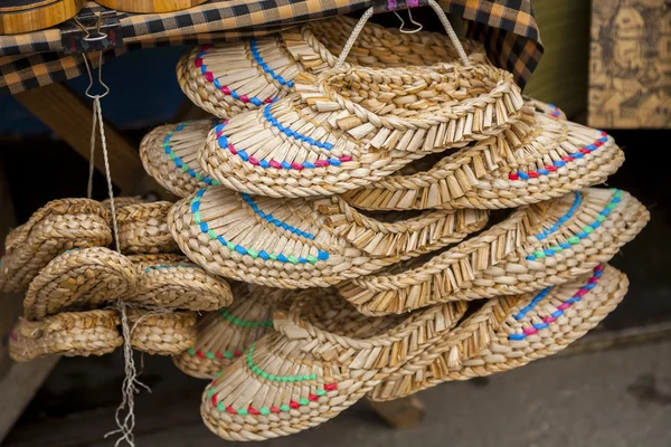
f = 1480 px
Q: Looking at the picture, what's the actual width of the wooden plank @ [79, 132] in cm? Roughly is fine. Spell it out.
A: five centimetres
Q: Estimate the woven straw slipper @ [357, 127]'s real width, not how big it looks in the image. I need it in cm. Roughly is fine. Spell it out.
A: nine centimetres
Q: What is the distance between the camera and the metal hook @ [100, 77] in cm? Roughly is fine. Spell it out.
A: one hundred twenty-one centimetres
